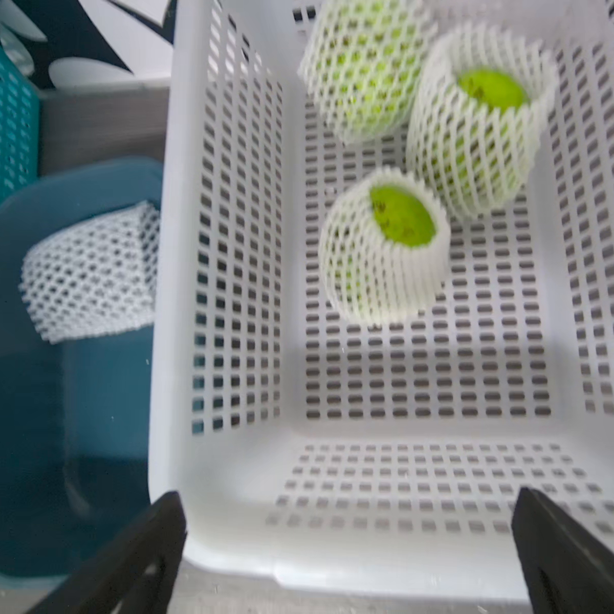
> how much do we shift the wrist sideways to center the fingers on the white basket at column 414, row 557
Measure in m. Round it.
right 0.02 m
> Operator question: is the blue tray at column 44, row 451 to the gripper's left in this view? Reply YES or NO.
YES
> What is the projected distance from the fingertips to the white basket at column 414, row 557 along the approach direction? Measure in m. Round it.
0.02 m
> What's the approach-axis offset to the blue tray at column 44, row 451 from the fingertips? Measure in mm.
118 mm
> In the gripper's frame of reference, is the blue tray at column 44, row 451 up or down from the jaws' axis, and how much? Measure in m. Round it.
down 0.11 m
